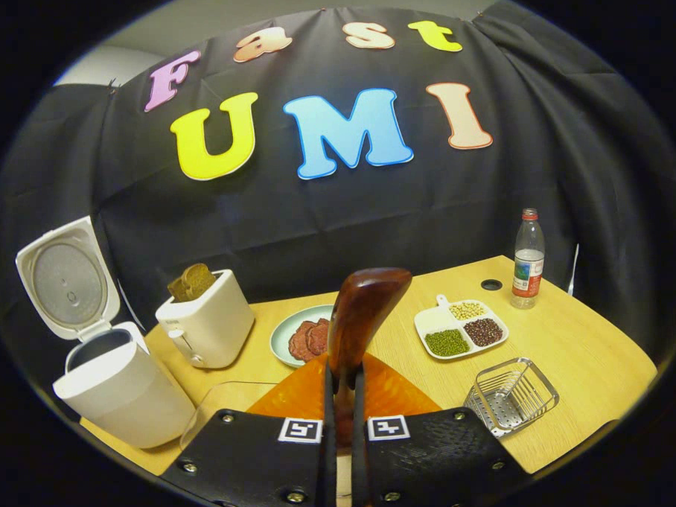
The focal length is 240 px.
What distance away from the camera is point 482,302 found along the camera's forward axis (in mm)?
416

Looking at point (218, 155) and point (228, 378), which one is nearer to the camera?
point (228, 378)

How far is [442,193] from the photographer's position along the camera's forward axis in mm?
650

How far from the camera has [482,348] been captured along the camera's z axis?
30.5cm

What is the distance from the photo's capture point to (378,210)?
0.671 meters

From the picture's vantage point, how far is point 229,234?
2.274ft

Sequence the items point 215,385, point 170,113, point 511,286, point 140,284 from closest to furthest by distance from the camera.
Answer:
1. point 215,385
2. point 511,286
3. point 170,113
4. point 140,284

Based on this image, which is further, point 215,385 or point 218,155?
point 218,155

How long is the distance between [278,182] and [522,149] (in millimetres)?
810

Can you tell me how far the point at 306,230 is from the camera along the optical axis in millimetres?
692

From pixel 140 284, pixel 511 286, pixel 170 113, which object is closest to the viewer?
pixel 511 286

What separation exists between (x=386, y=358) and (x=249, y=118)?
792mm

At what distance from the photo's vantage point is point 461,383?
0.265 meters

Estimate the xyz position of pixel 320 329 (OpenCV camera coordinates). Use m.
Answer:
(-0.036, 0.174, 0.460)

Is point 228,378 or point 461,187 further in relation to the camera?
point 461,187

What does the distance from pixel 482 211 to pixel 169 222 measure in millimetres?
1053

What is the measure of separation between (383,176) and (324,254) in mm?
311

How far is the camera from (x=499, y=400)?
0.655ft

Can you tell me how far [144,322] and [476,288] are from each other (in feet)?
4.250

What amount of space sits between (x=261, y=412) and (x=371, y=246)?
0.653 metres

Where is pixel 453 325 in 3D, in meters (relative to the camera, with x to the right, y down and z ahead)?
(0.211, 0.151, 0.385)

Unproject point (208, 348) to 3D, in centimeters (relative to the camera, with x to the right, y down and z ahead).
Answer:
(-25.8, 21.2, 38.9)

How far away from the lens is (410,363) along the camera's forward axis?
341 mm
